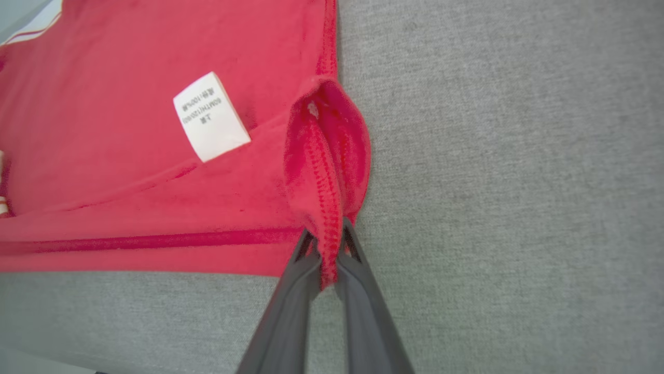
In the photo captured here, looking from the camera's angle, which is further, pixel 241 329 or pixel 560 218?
pixel 241 329

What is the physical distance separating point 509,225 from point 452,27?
0.305ft

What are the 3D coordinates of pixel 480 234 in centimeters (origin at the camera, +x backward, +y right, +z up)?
(-10.2, 6.0, -1.9)

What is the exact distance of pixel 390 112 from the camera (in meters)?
0.12

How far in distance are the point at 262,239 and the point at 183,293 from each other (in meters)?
0.06

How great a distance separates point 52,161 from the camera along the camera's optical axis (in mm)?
172

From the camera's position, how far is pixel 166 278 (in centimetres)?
13.8

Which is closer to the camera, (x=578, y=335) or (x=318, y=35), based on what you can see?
(x=578, y=335)

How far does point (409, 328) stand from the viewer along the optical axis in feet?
0.34

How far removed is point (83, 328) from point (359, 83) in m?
0.21

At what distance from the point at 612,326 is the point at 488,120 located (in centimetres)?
8.6

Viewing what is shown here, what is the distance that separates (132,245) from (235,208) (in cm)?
7.0

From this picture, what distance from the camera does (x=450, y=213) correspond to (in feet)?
0.35

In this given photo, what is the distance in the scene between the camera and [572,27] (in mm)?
105

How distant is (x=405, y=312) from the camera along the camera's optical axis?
4.13 inches

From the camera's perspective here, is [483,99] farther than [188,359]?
No

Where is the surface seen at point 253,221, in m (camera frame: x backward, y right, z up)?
(-0.121, -0.036, -0.016)

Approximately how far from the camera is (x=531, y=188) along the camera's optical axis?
9.7 cm

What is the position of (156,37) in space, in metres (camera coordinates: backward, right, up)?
(-0.165, -0.115, 0.098)

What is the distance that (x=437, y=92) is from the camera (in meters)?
0.11
